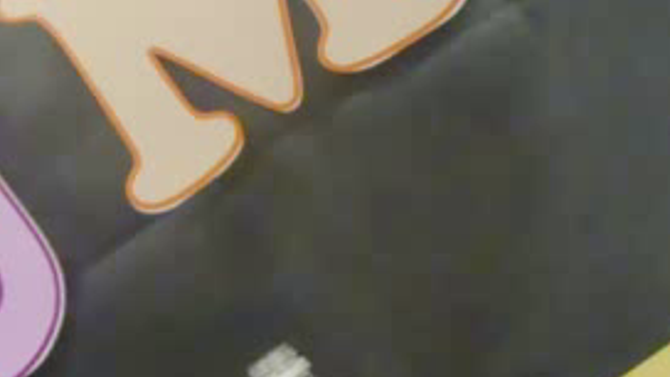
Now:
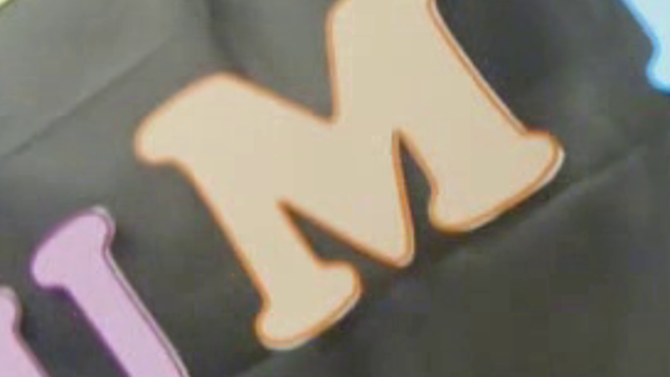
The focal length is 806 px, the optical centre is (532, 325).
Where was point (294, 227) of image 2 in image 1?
[166, 77]
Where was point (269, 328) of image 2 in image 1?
[142, 191]
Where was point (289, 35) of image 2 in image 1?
out of view
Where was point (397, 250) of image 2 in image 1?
[284, 94]
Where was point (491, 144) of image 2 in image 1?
out of view
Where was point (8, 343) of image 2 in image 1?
out of view
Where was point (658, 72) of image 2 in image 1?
out of view
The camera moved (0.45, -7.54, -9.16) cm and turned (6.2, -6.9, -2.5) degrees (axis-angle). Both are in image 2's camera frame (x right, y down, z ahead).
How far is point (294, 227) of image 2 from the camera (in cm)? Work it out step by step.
Match in image 1: (166, 77)
Lens distortion: too large to triangulate
Depth ≈ 81.5 cm
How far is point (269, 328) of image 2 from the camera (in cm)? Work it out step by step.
Match in image 1: (142, 191)
Lens distortion: too large to triangulate
Depth ≈ 82.4 cm
